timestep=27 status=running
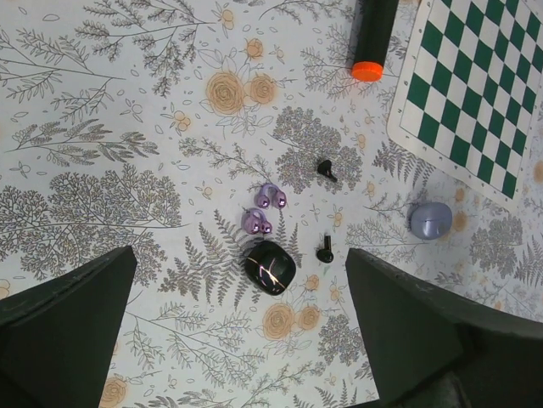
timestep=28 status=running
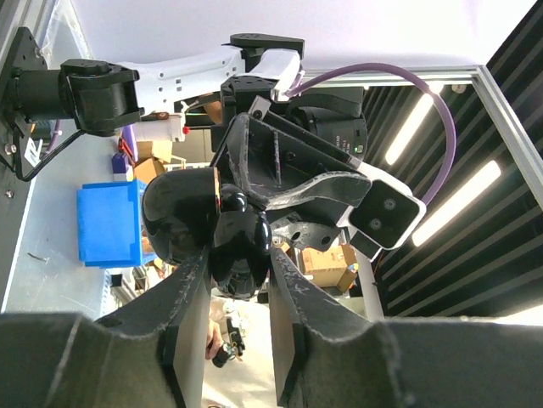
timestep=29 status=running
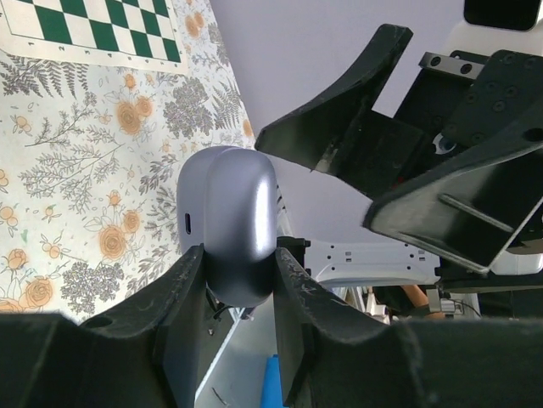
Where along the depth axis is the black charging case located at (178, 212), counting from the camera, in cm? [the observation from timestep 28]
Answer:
13.0
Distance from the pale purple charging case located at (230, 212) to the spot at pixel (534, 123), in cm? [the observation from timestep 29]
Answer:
13.5
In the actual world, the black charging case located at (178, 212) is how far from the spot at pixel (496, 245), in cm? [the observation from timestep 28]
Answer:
308.4
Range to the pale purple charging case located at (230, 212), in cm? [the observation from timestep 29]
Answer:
12.6
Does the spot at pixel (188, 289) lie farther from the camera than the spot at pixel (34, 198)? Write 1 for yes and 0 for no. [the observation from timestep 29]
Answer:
0
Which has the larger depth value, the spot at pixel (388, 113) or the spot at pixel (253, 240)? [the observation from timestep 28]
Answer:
spot at pixel (388, 113)
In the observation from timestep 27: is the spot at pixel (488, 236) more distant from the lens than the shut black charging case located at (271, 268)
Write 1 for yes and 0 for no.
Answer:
1
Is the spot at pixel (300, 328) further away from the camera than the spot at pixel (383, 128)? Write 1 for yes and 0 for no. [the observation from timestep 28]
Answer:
0
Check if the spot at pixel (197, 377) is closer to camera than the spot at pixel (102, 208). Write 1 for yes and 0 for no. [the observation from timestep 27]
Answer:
0
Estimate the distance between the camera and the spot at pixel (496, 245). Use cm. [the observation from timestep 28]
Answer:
272.5
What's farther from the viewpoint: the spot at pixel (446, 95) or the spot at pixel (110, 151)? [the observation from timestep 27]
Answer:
spot at pixel (446, 95)
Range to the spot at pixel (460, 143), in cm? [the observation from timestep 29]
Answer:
20.2
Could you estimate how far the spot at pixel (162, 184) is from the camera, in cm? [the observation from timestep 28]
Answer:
13.0
